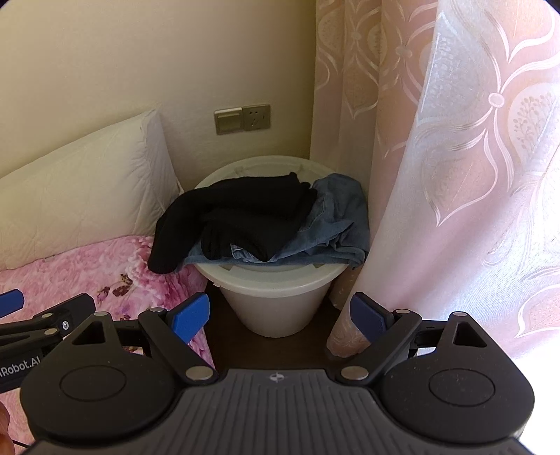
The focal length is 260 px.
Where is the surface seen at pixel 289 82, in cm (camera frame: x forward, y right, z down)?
(68.5, 3.3, -46.9)

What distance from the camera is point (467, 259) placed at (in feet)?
1.083

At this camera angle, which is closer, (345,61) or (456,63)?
(456,63)

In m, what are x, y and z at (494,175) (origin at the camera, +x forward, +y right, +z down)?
(0.245, 0.279, -0.081)

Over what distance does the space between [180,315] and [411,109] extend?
41.1 centimetres

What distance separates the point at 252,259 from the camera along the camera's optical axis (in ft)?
1.733

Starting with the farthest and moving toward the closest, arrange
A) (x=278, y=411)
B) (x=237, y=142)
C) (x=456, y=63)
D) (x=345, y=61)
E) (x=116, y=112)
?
(x=237, y=142) → (x=116, y=112) → (x=345, y=61) → (x=456, y=63) → (x=278, y=411)

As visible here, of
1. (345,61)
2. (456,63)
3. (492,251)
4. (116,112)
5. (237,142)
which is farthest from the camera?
(237,142)

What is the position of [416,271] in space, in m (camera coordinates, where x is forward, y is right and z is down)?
(0.437, 0.258, 0.060)

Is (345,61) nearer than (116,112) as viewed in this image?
Yes

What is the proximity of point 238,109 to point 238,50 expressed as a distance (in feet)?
0.610

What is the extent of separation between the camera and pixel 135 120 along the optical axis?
0.549 meters

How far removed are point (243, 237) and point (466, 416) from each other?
0.474 m

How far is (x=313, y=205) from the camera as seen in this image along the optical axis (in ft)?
1.969

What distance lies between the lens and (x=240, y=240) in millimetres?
503

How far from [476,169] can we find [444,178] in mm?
51

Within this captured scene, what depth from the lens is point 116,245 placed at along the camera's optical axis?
602 millimetres

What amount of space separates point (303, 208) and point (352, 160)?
0.235 m

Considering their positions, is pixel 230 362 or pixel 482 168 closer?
pixel 482 168

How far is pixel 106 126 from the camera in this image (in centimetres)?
57.2

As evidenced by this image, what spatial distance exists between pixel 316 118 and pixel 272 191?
0.307m

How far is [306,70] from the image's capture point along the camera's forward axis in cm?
66.6

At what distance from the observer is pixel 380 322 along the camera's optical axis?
0.092m
